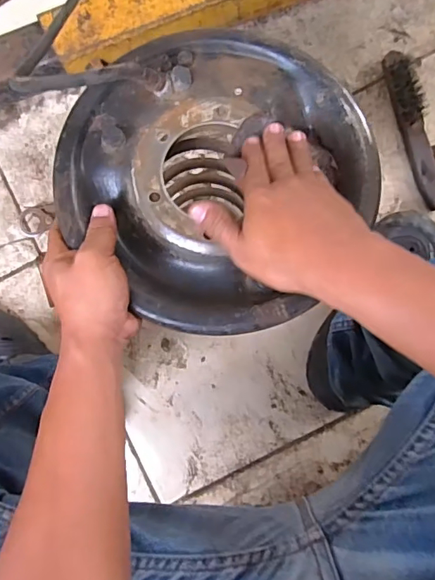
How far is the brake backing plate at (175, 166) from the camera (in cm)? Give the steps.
Edges: (53, 183), (381, 183)
True span ≈ 27.7 cm
Span in pixels = 381 - 53 = 328 px
Focal length ≈ 490 px
Depth = focal length · true span / span in pixels = 490 · 27.7 / 328 = 41.4 cm
